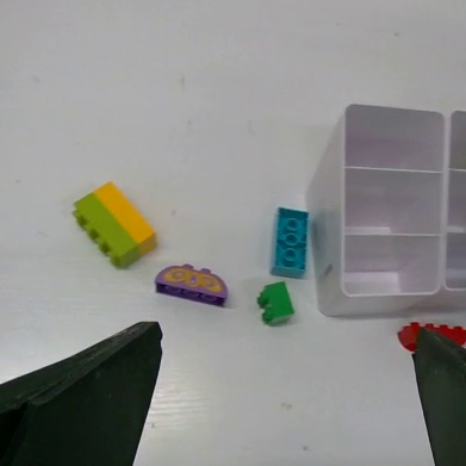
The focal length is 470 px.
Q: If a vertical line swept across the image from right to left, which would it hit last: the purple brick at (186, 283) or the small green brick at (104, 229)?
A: the small green brick
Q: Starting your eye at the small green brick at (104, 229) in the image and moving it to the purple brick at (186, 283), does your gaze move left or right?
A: right
